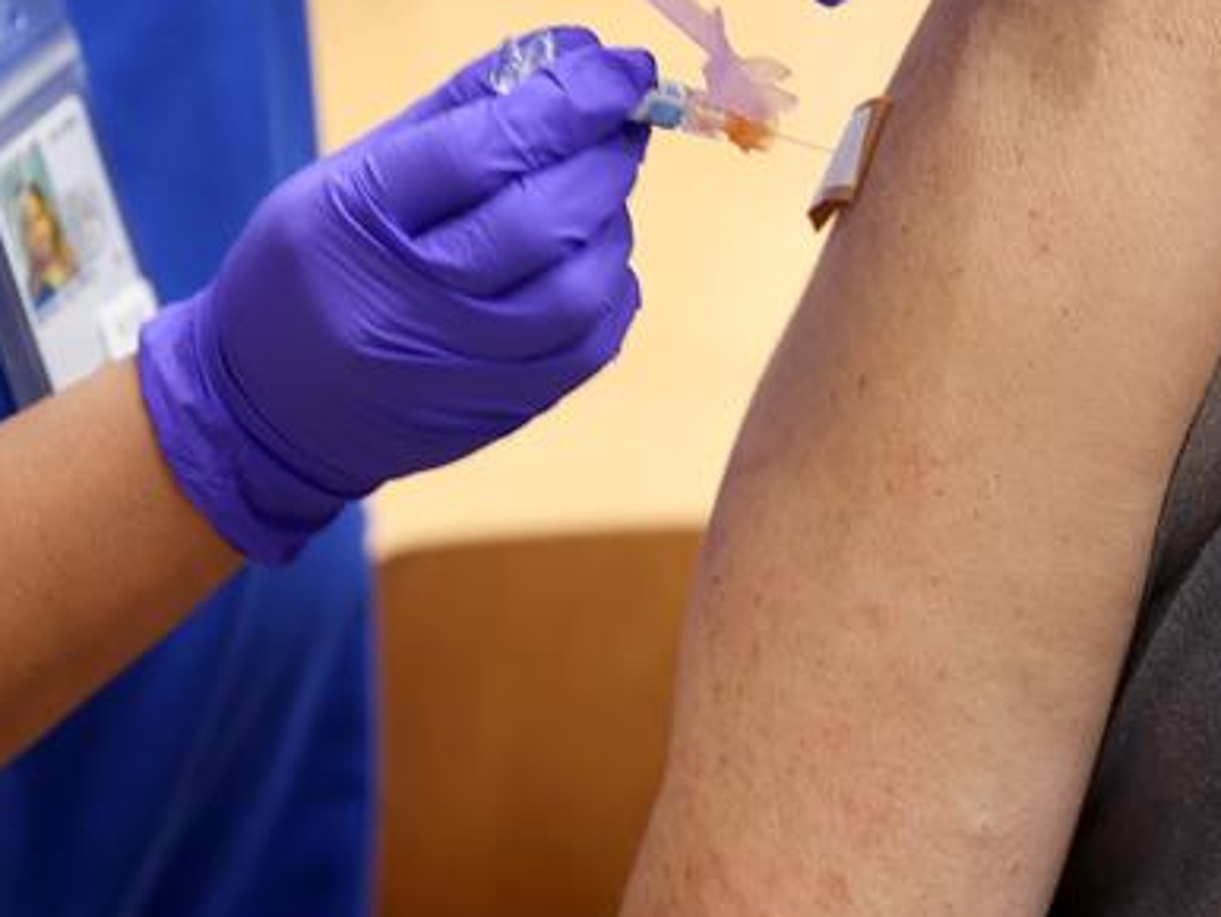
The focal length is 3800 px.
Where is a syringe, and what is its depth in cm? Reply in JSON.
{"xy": [706, 118], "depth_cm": 97.0}
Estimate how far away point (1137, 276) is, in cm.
88.8
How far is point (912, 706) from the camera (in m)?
0.905
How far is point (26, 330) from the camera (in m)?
1.053
